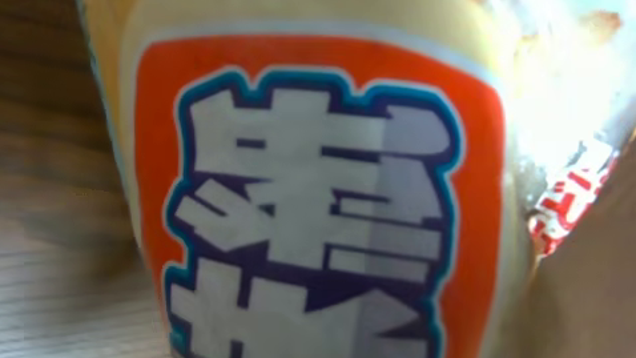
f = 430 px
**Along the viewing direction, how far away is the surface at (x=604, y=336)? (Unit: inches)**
Its depth is about 19.0 inches.

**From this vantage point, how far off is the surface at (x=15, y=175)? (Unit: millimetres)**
Maybe 133 millimetres.

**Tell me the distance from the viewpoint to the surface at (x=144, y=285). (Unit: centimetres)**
About 16.3 centimetres from the camera.

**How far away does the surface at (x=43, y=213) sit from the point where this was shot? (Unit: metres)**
The camera is 0.139 metres from the surface at (x=43, y=213).

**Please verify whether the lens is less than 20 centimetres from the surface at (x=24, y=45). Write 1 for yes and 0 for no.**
1

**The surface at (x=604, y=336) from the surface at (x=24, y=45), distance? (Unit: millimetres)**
approx 574 millimetres

